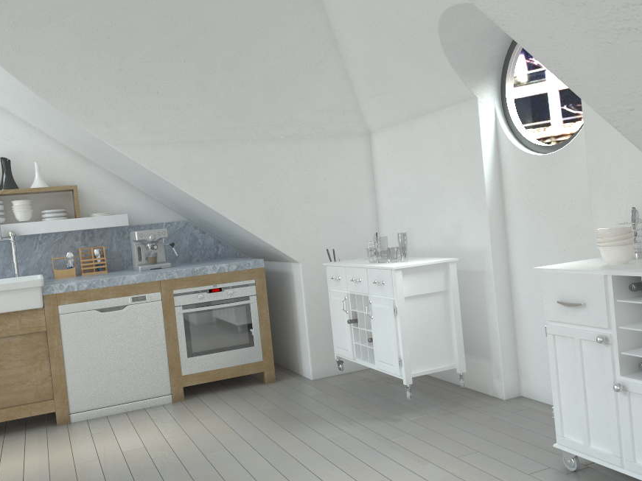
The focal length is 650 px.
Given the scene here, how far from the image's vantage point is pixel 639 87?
1322 mm

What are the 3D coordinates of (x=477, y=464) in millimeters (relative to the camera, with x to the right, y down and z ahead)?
(741, 1058, 3103)

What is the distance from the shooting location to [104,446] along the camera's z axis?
3.91m

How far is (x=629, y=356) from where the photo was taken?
2.62 meters

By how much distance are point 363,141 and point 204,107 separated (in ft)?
4.43

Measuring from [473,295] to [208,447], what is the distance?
6.23 ft

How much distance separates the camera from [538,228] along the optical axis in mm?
3826

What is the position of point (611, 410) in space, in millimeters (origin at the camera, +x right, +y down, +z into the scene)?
(1163, 682, 2641)

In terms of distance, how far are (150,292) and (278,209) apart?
112 cm

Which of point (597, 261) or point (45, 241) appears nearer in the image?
point (597, 261)

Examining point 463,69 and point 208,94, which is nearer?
point 463,69

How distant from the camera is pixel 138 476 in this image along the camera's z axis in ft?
11.0

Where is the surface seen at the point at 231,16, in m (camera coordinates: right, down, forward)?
(-0.55, -1.37, 3.97)

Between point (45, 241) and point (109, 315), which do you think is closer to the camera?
point (109, 315)

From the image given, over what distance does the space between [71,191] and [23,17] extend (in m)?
2.02

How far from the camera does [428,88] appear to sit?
13.8 feet

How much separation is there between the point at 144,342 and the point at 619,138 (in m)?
3.34

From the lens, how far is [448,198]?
4386 millimetres

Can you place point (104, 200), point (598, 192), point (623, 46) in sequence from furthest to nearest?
point (104, 200) > point (598, 192) > point (623, 46)

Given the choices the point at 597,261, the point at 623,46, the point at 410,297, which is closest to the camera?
the point at 623,46

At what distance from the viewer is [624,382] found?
2.57 meters

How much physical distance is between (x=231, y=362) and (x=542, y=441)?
2.42 meters

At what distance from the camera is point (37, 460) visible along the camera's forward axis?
376 centimetres
